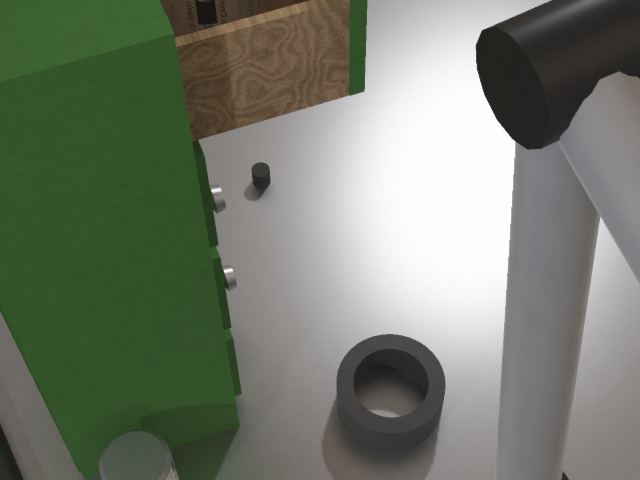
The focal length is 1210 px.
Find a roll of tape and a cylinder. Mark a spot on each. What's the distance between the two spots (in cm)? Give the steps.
Roll of tape: at (403, 361), depth ~ 125.4 cm
Cylinder: at (261, 175), depth ~ 138.3 cm
Gap across the image ~ 25.2 cm
Depth gap = 138.3 - 125.4 = 12.9 cm
Straight-line distance = sqrt(gap across the image**2 + depth gap**2) = sqrt(25.2**2 + 12.9**2) = 28.3 cm
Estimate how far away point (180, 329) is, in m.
1.039
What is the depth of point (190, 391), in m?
1.141
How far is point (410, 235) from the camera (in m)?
1.366
